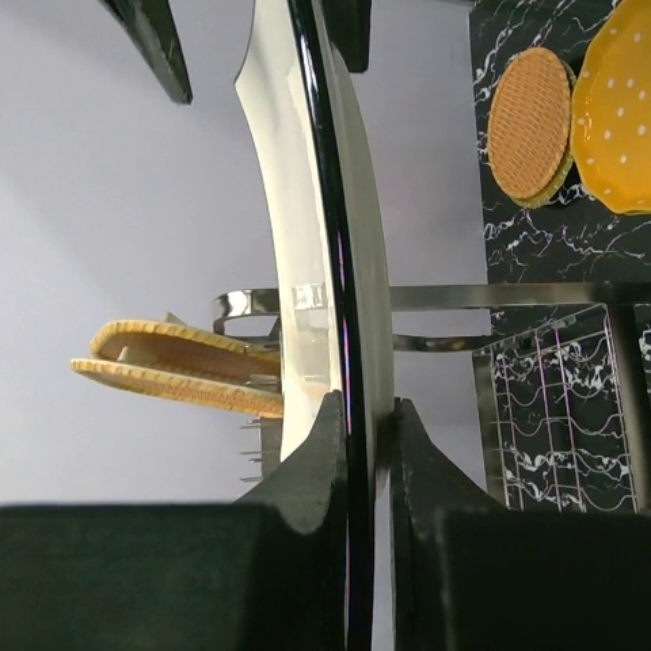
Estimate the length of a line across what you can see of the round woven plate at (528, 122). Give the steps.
Actual size ≈ 18.2 cm
Edge pixels: (529, 49), (529, 200)
Apparent size = 200 - 49 = 151 px
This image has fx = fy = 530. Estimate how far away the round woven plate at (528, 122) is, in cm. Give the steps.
Depth = focal length × actual size / apparent size = 530 × 18.2 / 151 = 63.9 cm
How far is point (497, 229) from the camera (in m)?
0.811
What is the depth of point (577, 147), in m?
0.563
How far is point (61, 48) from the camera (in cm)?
68.9
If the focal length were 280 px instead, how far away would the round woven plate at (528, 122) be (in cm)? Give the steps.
Depth = focal length × actual size / apparent size = 280 × 18.2 / 151 = 33.7 cm
